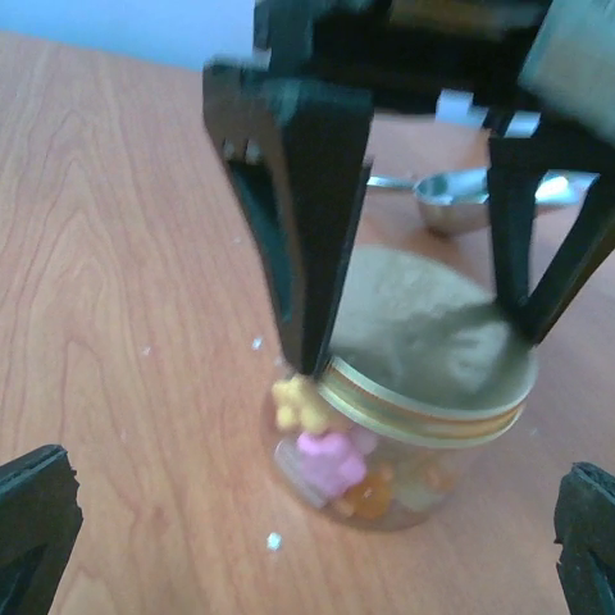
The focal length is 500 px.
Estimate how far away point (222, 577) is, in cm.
14.8
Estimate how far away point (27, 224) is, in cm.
25.8
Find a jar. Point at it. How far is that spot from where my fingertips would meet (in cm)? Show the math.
Where the fingertips would meet: at (318, 484), depth ≈ 9.5 cm
Jar: at (428, 378), depth ≈ 14.8 cm
Ahead = object depth - fingertip depth = 14.8 - 9.5 = 5.3 cm
Right of the fingertips ≈ 3.3 cm
Down from the fingertips ≈ -1.3 cm
Total distance = sqrt(ahead^2 + right^2 + down^2) = sqrt(5.3^2 + 3.3^2 + (-1.3)^2) = 6.4 cm
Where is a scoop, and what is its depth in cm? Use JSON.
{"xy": [454, 197], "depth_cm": 37.4}
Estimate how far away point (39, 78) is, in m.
0.425
